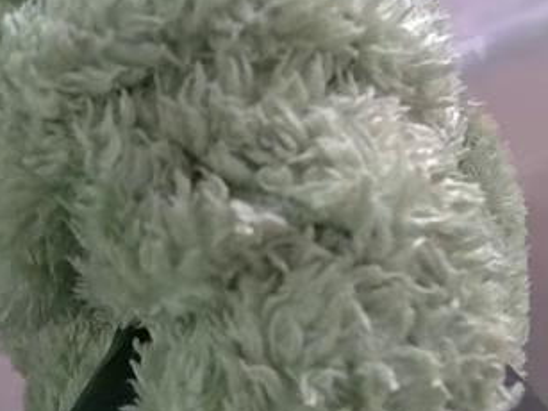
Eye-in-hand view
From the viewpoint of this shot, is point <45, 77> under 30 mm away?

No

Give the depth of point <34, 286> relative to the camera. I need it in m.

About 0.074 m

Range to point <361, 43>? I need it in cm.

About 6.3 cm

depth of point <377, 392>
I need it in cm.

About 5.5 cm

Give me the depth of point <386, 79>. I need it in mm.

About 64 mm

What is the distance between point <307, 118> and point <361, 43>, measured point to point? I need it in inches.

About 0.4 in

